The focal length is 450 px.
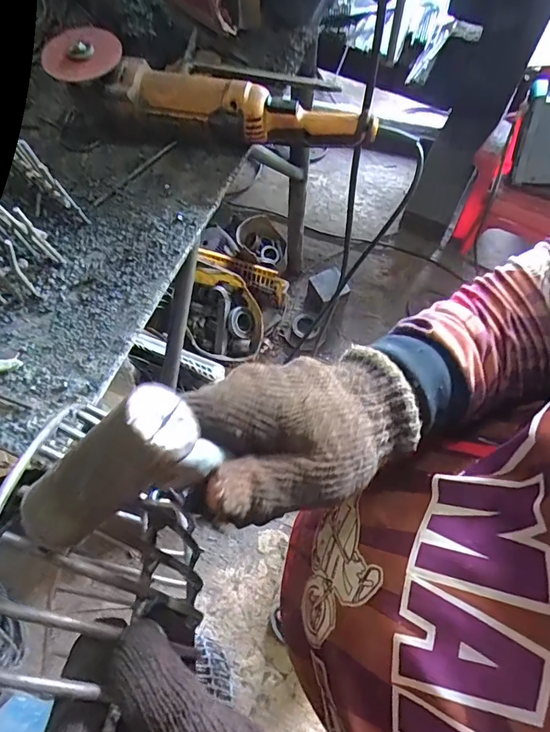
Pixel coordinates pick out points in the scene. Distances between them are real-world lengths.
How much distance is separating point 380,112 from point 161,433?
80.41 inches

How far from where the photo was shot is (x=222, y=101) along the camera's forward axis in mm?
504

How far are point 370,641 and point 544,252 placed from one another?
275mm

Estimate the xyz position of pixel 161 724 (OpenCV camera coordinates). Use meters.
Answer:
(-0.044, 0.138, 0.174)

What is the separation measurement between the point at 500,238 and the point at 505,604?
1.511 m

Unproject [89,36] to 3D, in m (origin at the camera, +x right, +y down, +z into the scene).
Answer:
(-0.205, -0.366, 0.501)

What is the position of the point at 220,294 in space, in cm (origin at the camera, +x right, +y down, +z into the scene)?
(-14.7, -19.4, 122.4)

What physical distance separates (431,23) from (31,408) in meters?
1.404

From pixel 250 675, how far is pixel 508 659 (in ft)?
3.628

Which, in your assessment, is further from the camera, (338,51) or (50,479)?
(338,51)

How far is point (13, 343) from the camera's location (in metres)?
0.458

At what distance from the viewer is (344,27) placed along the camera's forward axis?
1.275 metres

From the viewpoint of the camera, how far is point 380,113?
1.864 metres

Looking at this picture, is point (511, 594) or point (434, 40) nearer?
point (511, 594)

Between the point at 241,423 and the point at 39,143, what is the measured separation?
0.548 metres

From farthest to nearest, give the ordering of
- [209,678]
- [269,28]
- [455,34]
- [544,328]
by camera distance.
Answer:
[455,34]
[209,678]
[269,28]
[544,328]

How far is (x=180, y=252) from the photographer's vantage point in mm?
497

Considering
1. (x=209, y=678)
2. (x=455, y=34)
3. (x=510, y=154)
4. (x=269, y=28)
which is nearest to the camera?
(x=269, y=28)

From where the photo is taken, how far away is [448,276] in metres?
1.473

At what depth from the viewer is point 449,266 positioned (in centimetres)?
149.5

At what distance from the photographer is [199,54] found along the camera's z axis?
24.41 inches

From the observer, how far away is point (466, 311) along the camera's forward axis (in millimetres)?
298

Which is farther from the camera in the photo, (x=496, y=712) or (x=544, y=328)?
(x=544, y=328)
